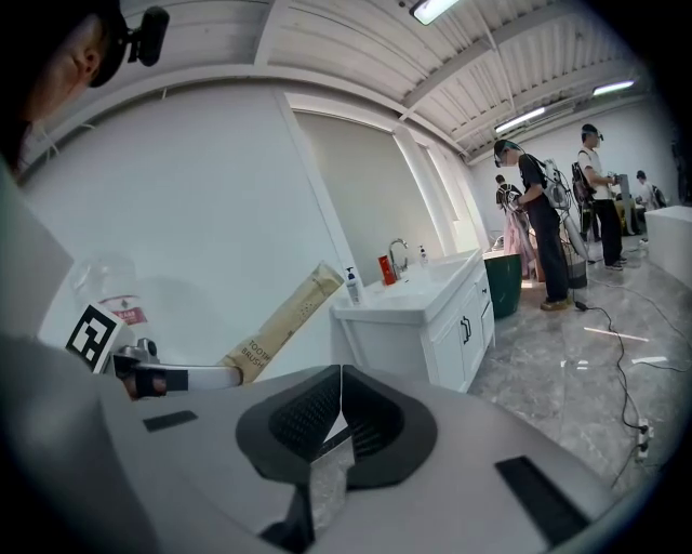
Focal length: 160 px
How far into the scene is the packet at pixel (283, 322), counting from the camera? Use centimetres.
18.4 centimeters
Which has the larger distance to the camera, the surface at (278, 356) or the counter at pixel (417, 304)?
the surface at (278, 356)
Camera distance of the surface at (338, 306)? Use centimetres.
82.7 centimeters
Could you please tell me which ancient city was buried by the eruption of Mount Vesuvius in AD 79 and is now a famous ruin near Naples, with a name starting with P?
Pompeii
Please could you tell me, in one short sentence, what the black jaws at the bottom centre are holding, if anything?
The black jaws don't appear to be holding anything.
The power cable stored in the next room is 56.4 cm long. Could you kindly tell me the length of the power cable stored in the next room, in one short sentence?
The power cable is 56.4 cm long.
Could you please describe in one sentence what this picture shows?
A wide-angle view of a bright white room shows a sink cabinet, a brown paper packet, a gripper in the foreground and several people standing in the background.
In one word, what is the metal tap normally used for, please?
Washing
